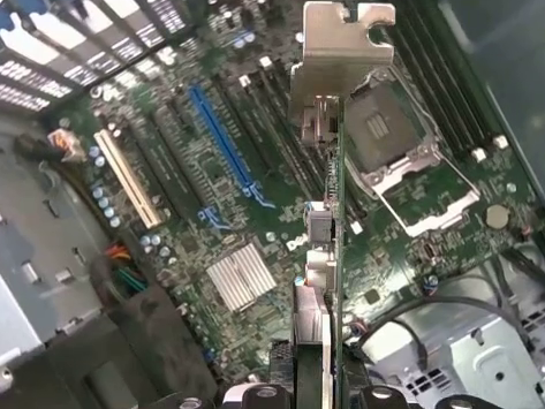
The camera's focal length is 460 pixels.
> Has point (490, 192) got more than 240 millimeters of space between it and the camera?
Yes
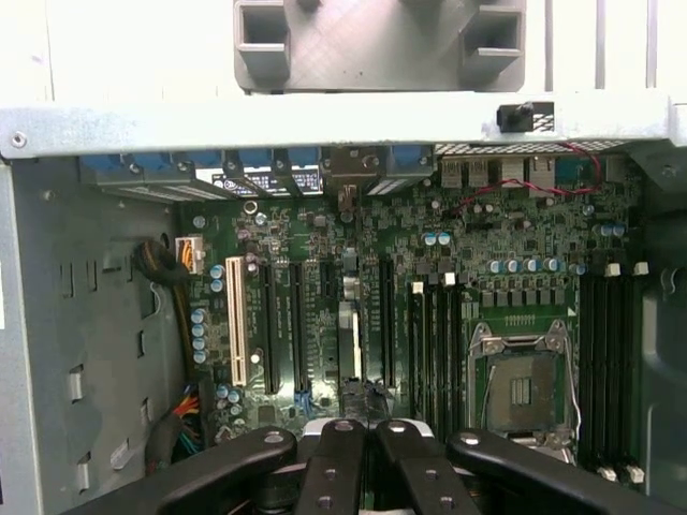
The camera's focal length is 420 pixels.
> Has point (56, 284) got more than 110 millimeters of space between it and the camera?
Yes
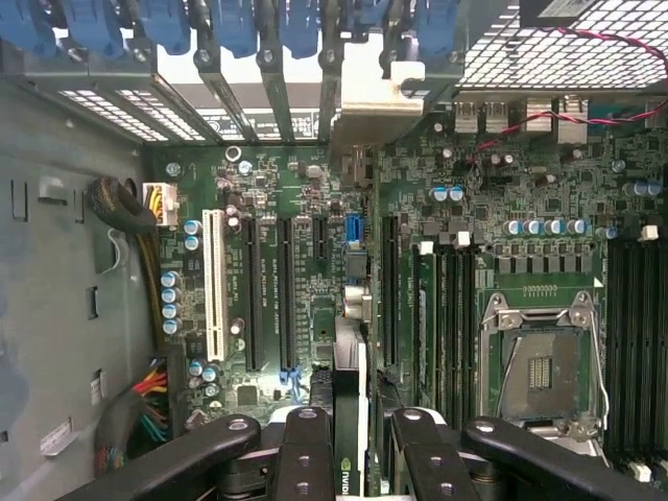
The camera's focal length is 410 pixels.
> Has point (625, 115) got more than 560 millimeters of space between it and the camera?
No
